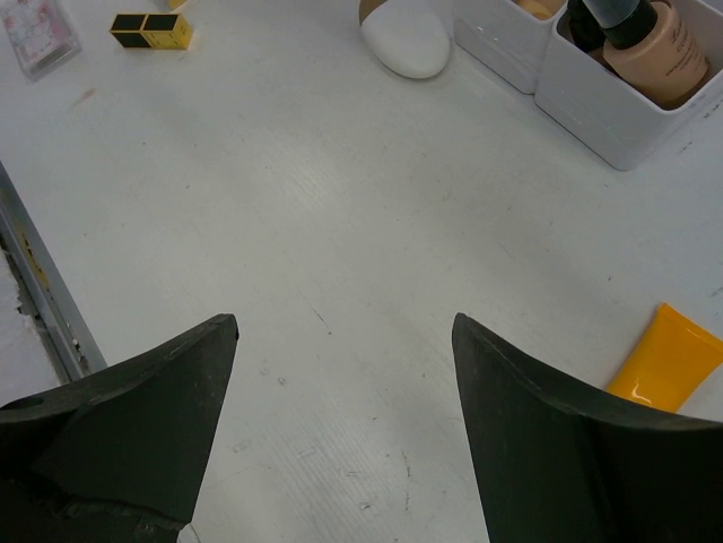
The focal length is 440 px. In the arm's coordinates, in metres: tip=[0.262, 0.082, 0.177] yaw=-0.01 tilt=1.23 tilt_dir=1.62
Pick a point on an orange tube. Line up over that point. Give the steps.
Orange tube: at (664, 356)
Going straight down, the gripper lands at: (392, 381)
Offset right in the image ≈ 0.165 m
Offset up in the image ≈ 0.010 m
Image right, in the arm's axes = (cos(yaw), sin(yaw)) = (cos(-0.01), sin(-0.01)) = (1.000, -0.010)
Image up, in the arm's axes = (-sin(yaw), cos(yaw)) = (0.010, 1.000)
Move = offset right × image right + offset up × image up = 0.165 × (1.000, -0.010) + 0.010 × (0.010, 1.000) = (0.165, 0.008) m
Target = tip + move = (0.262, 0.082) + (0.165, 0.008) = (0.427, 0.090) m
Length of the move = √(0.165² + 0.008²) = 0.165 m
Lined up before moving (within 0.02 m)? 0.165 ≥ 0.02, so no
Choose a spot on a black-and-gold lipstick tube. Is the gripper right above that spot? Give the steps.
Black-and-gold lipstick tube: at (150, 31)
Going straight down, the gripper lands at: (392, 381)
Offset right in the image ≈ -0.223 m
Offset up in the image ≈ 0.323 m
Image right, in the arm's axes = (cos(yaw), sin(yaw)) = (cos(-0.01), sin(-0.01)) = (1.000, -0.010)
Image up, in the arm's axes = (-sin(yaw), cos(yaw)) = (0.010, 1.000)
Move = offset right × image right + offset up × image up = -0.223 × (1.000, -0.010) + 0.323 × (0.010, 1.000) = (-0.220, 0.325) m
Target = tip + move = (0.262, 0.082) + (-0.220, 0.325) = (0.042, 0.407) m
Length of the move = √((-0.220)² + 0.325²) = 0.392 m
Lined up (within 0.02 m)? 0.392 ≥ 0.02, so no
